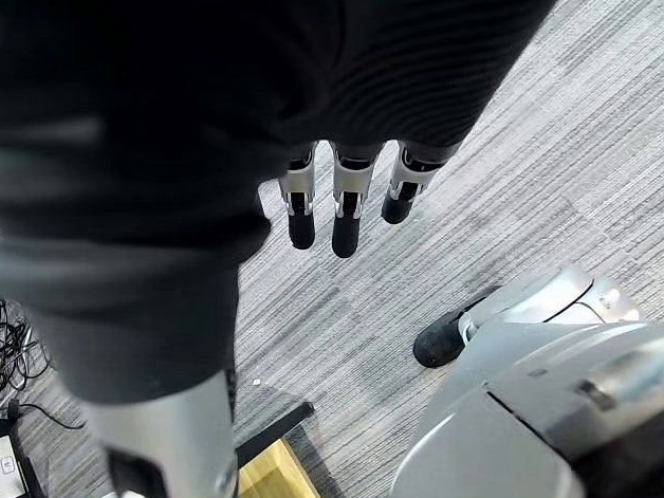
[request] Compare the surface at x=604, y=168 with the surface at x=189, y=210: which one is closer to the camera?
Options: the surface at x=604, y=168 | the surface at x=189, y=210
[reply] the surface at x=189, y=210
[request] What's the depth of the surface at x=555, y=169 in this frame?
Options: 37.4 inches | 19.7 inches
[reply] 19.7 inches
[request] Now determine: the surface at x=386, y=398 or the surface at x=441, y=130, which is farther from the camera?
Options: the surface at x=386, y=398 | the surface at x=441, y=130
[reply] the surface at x=386, y=398
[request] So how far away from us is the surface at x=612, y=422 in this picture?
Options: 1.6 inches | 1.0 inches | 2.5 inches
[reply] 2.5 inches
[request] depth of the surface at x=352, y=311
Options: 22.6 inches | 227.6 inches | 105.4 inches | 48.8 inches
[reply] 22.6 inches
